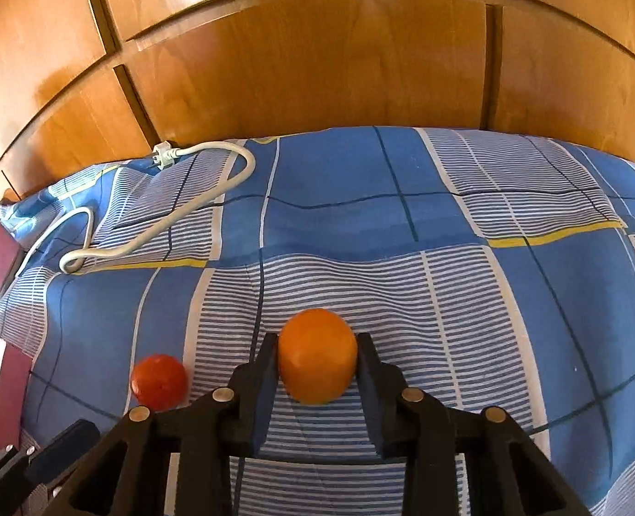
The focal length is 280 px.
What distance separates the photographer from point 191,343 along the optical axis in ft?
0.437

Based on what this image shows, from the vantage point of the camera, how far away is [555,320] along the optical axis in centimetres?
10.5

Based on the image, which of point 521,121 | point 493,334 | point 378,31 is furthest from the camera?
point 521,121

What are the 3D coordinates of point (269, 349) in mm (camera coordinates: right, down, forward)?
(-18, 35, 103)

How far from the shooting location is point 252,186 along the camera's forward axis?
19.4cm

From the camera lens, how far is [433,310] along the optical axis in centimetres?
12.7

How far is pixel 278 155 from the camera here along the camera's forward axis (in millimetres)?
224

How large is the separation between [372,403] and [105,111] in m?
0.382

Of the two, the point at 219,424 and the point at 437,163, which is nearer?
the point at 219,424

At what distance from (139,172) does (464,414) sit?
351mm

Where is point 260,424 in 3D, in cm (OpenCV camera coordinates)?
(-1.7, 4.9, 7.1)

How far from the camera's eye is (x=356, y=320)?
0.131 m

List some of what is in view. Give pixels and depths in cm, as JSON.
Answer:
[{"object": "blue checked bedspread", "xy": [461, 202], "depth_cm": 16.9}, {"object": "orange", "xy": [316, 368], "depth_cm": 9.6}, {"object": "red tomato", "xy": [158, 381], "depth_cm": 10.4}]

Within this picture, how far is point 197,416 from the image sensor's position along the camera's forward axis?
0.064m

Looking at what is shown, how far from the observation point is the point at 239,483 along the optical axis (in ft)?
0.290

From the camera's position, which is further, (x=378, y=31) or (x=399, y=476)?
(x=378, y=31)

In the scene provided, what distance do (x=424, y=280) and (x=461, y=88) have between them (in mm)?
225

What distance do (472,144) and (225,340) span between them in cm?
24.6
